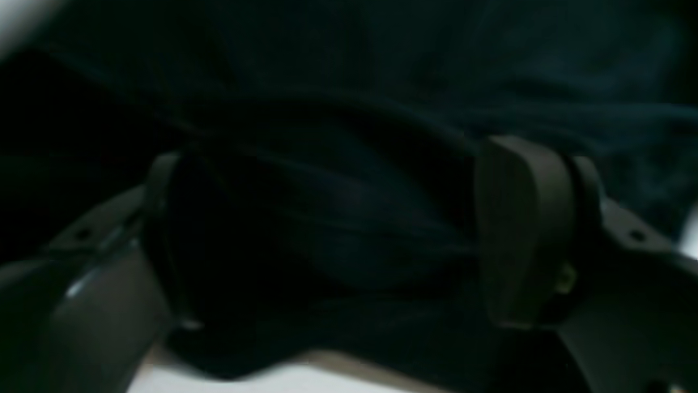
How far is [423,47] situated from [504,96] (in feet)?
0.170

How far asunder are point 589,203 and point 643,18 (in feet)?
0.979

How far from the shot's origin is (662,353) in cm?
6.4

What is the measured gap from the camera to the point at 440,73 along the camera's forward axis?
214mm

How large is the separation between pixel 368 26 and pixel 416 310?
0.128 m

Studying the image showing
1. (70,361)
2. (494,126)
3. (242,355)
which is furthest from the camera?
(494,126)

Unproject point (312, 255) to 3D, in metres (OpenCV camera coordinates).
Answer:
(-0.013, 0.021, 0.159)

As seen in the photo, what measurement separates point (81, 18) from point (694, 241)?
37.3cm

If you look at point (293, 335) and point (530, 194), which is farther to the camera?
point (293, 335)

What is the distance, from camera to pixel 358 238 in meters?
0.163

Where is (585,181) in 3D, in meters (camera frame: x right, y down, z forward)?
(0.043, -0.003, 0.078)

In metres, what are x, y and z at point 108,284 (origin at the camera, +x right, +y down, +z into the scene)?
(-0.040, 0.014, 0.074)

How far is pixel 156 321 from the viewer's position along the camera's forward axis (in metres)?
0.089

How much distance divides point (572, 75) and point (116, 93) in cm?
23.6

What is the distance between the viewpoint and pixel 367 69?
0.200 m

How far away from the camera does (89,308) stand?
71 mm

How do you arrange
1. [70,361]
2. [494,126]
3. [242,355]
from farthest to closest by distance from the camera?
[494,126] > [242,355] > [70,361]

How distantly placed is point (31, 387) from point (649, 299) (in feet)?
0.299

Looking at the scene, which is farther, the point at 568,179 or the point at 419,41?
the point at 419,41

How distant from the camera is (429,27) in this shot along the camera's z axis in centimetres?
21.5

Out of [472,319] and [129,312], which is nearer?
[129,312]

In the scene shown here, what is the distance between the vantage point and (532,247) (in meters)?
0.079

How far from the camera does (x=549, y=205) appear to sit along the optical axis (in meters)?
0.077
